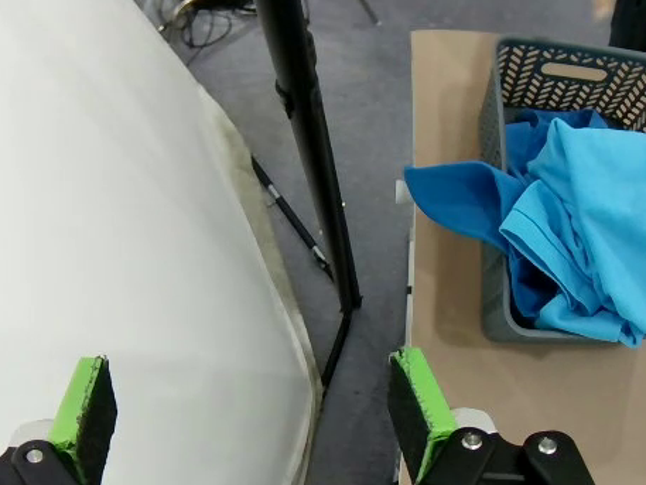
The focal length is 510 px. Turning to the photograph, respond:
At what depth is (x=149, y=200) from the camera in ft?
2.04

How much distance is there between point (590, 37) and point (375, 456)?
5.278 ft

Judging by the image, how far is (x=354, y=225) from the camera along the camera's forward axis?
149.8 centimetres

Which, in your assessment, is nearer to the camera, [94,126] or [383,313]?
[94,126]

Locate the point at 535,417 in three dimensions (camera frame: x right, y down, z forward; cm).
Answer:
(22.8, 18.7, 49.4)

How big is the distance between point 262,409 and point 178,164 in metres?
0.45

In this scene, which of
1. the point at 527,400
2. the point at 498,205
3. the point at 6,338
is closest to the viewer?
the point at 6,338

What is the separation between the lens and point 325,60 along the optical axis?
5.500 feet

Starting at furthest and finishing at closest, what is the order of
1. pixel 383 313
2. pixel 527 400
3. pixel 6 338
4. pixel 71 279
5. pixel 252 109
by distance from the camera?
pixel 252 109 > pixel 383 313 > pixel 527 400 > pixel 71 279 > pixel 6 338

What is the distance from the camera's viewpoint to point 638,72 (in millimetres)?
486

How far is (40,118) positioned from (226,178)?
41.80 inches

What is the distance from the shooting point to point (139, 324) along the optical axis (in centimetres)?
46.1

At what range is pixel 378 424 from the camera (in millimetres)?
1325

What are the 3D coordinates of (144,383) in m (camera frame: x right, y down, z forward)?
(-0.161, 0.131, 0.439)

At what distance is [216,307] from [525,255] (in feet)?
1.58

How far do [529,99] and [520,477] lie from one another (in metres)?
0.56

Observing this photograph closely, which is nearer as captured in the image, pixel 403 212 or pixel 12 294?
pixel 12 294

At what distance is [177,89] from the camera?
1273mm

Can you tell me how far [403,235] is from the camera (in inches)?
58.14

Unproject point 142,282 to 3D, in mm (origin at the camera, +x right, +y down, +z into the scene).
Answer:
(-184, 42, 501)

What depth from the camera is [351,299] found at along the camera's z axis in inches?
47.02

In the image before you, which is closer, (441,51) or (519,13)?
(441,51)

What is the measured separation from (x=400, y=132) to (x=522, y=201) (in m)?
1.22
